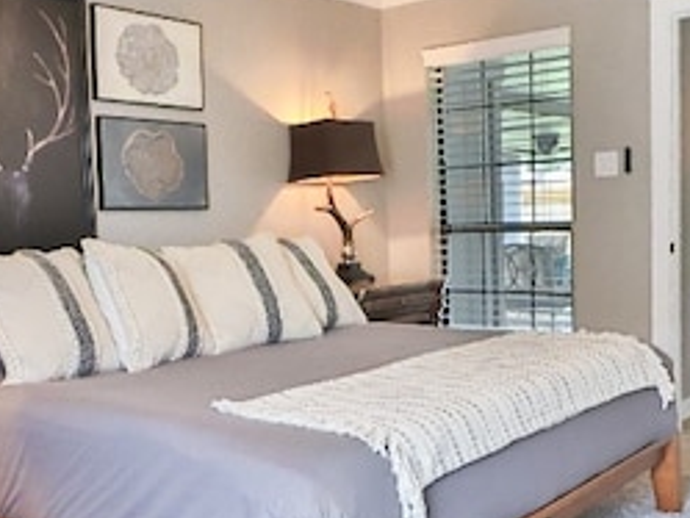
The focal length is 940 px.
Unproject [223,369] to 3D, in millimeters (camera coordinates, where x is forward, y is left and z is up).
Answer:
(2965, 387, -352)

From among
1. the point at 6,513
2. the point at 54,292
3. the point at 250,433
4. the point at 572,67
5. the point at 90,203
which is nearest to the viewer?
the point at 250,433

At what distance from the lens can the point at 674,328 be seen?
465 centimetres

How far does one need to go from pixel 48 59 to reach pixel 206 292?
1.15 metres

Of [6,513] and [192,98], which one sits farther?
[192,98]

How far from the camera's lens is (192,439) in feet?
6.97

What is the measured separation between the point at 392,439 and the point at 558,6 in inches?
130

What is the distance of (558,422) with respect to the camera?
2.63 m

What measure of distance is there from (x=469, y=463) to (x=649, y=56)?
9.52 feet

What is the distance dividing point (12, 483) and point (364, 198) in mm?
3131

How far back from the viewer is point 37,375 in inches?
112

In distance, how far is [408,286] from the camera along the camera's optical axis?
4814mm

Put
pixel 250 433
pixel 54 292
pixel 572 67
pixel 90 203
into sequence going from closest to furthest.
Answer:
pixel 250 433, pixel 54 292, pixel 90 203, pixel 572 67

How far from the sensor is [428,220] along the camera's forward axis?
536 cm

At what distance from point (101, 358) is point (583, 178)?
2.78 m

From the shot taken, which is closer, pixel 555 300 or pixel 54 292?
pixel 54 292

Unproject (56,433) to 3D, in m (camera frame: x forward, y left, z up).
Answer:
(2.43, 0.75, -0.46)

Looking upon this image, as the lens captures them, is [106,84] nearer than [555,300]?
Yes

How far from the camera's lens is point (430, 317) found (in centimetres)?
496

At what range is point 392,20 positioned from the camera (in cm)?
539

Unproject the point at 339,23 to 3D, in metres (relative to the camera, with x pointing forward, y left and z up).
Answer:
(5.13, 0.03, 1.27)

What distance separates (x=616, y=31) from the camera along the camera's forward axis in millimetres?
4594

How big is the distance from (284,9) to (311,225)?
1112mm
